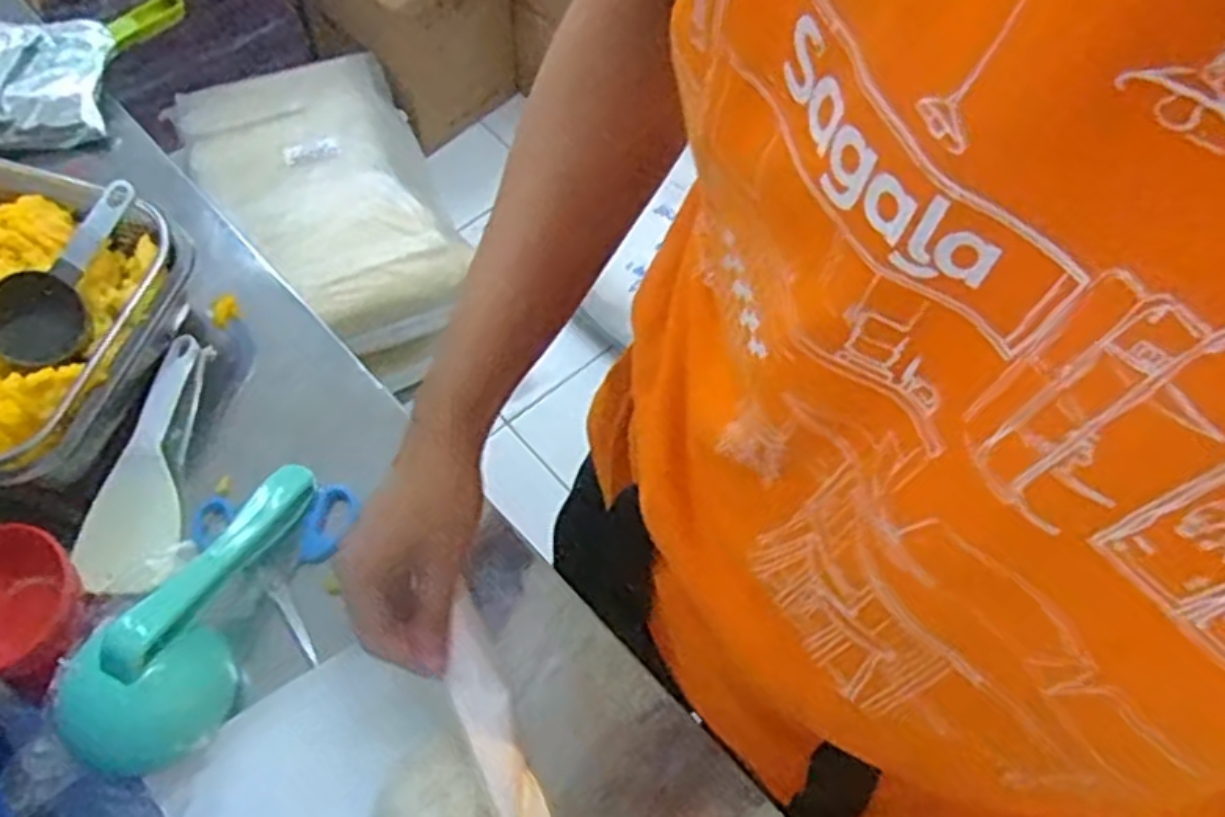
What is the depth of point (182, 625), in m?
0.514
